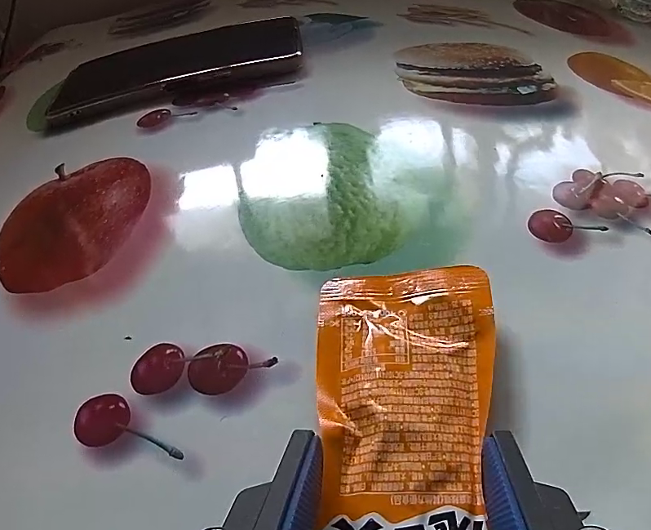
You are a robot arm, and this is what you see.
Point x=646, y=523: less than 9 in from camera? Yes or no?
yes
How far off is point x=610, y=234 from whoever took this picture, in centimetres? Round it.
The depth is 18 cm.
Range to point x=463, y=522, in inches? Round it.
Its depth is about 4 in.
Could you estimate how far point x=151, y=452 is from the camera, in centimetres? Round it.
Estimated at 13 cm.
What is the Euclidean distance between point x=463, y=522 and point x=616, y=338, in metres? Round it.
Approximately 0.08 m.
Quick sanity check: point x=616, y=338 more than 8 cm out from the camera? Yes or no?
yes
